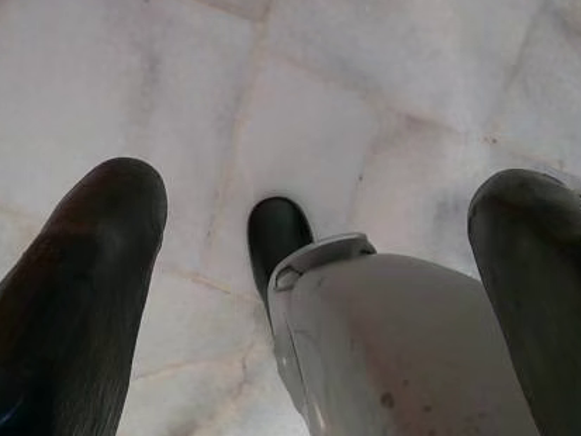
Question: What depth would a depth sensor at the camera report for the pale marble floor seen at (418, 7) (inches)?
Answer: 24.5

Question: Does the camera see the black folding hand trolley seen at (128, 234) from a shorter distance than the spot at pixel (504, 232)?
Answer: No black folding hand trolley visible.

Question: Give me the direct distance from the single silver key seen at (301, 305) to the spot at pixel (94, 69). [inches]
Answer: No single silver key in view.

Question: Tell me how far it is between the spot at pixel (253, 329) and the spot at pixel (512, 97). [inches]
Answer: 15.1

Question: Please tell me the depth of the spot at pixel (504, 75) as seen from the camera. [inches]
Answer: 24.8

